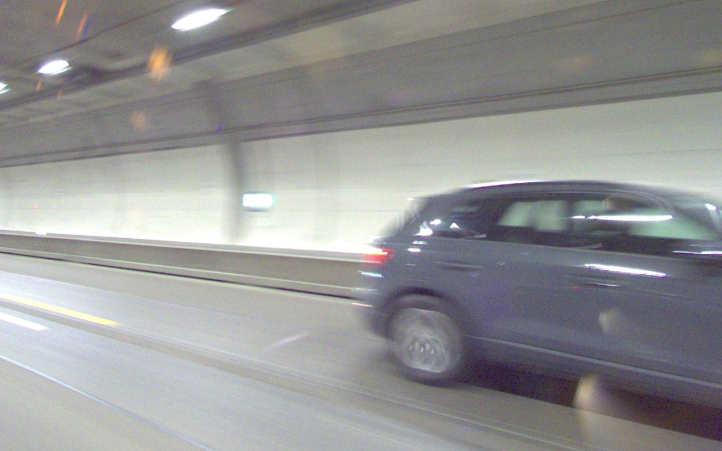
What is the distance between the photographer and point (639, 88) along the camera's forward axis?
10216 millimetres

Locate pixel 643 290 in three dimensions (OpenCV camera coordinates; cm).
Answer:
(171, 38, 368)

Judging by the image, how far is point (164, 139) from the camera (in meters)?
18.2

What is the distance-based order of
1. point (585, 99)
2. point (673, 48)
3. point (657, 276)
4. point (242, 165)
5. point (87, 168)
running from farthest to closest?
point (87, 168)
point (242, 165)
point (585, 99)
point (673, 48)
point (657, 276)

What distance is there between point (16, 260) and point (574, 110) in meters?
13.4

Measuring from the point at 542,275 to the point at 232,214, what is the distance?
544 inches

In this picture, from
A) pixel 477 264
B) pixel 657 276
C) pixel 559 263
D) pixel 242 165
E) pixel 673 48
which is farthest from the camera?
pixel 242 165

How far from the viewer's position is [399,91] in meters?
12.7

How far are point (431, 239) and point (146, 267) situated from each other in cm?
759

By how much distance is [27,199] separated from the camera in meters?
25.2

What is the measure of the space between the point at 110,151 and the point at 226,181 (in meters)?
6.21

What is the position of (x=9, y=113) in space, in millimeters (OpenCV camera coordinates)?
(-13378, -4128, 20599)

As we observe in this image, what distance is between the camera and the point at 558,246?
14.4 feet

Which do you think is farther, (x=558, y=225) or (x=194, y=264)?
(x=194, y=264)

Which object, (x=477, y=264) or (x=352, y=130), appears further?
(x=352, y=130)

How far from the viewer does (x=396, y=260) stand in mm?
4669

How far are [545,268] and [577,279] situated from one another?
21cm

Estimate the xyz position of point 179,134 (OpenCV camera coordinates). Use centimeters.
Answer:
(-576, -280, 1763)

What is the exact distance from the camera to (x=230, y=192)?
17.0m

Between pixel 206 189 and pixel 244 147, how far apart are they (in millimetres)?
2285

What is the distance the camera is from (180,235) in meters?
18.2

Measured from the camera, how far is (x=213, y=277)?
33.0ft
